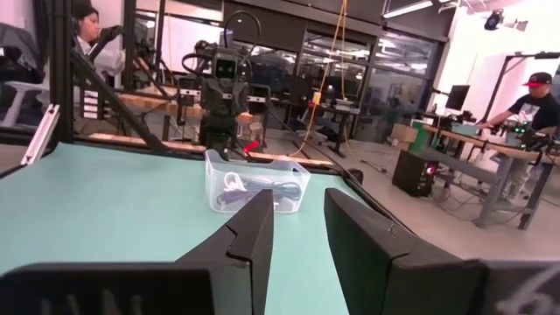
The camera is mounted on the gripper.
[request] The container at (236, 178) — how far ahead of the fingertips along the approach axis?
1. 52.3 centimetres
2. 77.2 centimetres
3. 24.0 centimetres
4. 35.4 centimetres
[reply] 4. 35.4 centimetres
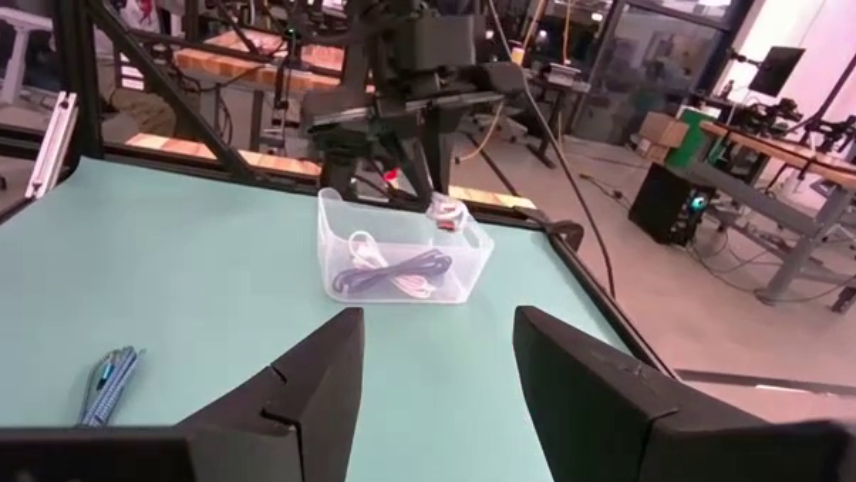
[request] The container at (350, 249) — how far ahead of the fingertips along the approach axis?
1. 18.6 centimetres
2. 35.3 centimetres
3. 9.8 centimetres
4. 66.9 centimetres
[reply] 2. 35.3 centimetres
